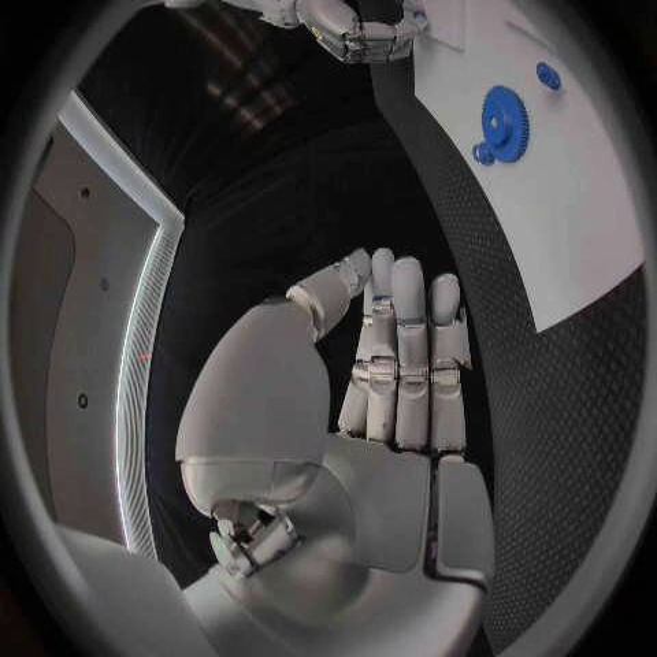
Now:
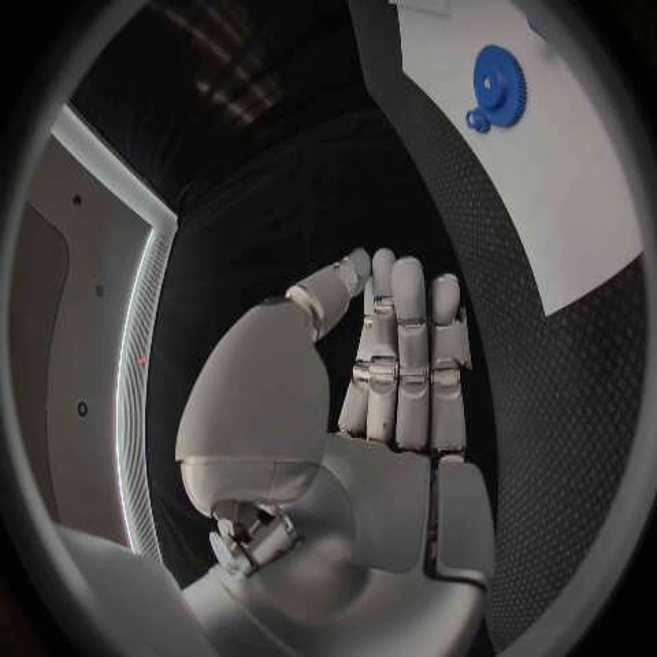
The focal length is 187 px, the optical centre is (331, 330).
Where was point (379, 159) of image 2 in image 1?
[386, 171]
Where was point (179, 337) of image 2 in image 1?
[183, 335]
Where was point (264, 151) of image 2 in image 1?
[273, 156]
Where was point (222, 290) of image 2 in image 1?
[228, 291]
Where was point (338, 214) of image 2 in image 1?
[345, 223]
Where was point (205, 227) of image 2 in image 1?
[213, 228]
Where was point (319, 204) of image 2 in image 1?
[326, 213]
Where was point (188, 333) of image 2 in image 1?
[192, 331]
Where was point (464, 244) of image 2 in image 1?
[465, 260]
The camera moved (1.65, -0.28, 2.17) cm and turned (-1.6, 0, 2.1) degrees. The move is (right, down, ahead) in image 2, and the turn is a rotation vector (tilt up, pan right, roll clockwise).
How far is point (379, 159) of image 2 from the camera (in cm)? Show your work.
In image 1: (386, 171)
Lens distortion: too large to triangulate
Estimated depth ~ 77.3 cm
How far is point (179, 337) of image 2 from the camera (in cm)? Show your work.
In image 1: (183, 335)
Lens distortion: too large to triangulate
Estimated depth ~ 91.5 cm
